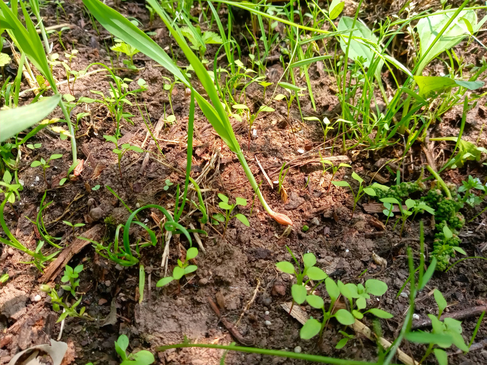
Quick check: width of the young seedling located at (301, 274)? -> about 2.4 centimeters
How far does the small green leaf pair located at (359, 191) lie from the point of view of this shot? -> about 22.8 centimeters
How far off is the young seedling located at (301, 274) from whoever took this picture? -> about 18.9 centimeters
